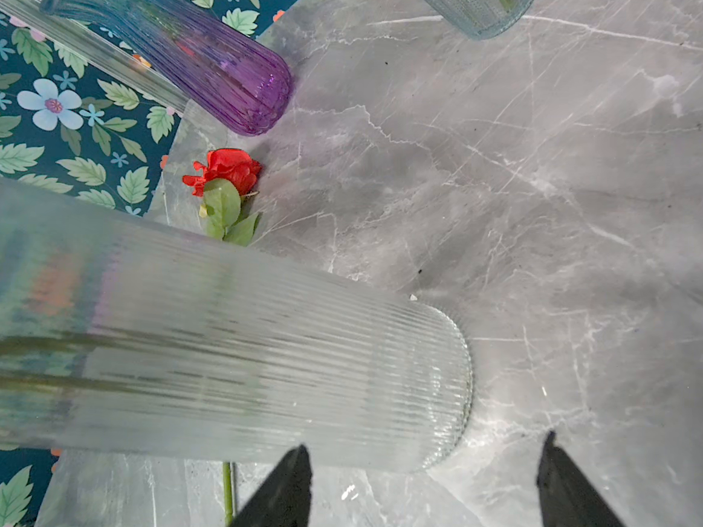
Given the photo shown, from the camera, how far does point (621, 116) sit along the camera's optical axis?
0.19 m

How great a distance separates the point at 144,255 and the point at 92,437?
5.0 cm

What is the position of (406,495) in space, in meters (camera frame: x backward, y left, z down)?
(-0.222, -0.031, 0.115)

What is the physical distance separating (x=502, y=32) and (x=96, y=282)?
28.1cm

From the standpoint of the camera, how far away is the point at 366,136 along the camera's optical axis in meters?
0.36

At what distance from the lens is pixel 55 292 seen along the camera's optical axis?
0.12 metres

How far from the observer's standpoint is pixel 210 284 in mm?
146

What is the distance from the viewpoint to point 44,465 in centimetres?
74.2

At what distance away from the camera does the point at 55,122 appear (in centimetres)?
80.9

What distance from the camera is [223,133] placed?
0.66 m

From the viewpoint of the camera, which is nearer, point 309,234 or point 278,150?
point 309,234

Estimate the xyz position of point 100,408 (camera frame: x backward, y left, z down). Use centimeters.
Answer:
(-13.1, 6.9, 3.8)

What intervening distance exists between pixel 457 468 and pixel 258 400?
0.369 feet

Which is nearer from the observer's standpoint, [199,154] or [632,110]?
[632,110]

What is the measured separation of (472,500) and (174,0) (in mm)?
509

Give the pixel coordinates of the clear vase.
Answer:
(254,364)

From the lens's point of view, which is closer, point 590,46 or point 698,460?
point 698,460

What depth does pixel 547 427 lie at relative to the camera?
0.18 m
